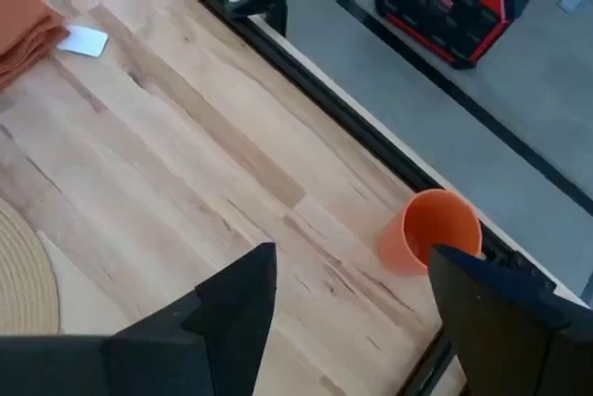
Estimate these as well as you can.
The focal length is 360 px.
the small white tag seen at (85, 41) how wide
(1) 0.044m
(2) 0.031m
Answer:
1
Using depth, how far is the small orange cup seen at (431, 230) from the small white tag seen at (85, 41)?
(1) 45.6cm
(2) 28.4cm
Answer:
1
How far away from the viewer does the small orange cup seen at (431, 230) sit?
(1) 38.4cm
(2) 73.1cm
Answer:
1
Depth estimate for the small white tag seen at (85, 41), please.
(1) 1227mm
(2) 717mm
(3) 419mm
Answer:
3
